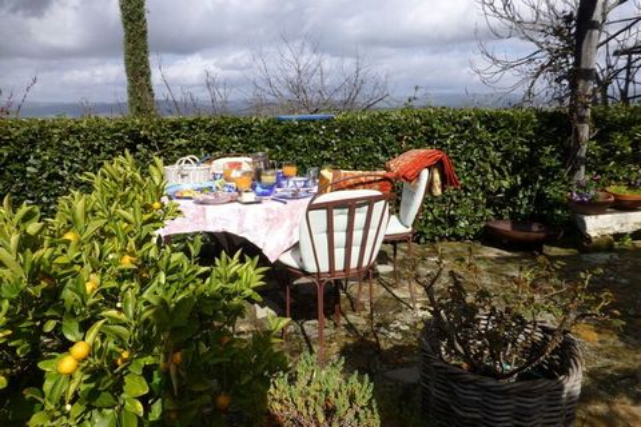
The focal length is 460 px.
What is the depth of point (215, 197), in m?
3.092
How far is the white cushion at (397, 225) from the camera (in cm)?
373.0
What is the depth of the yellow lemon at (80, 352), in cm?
78.3
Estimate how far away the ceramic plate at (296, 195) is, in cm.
323.9
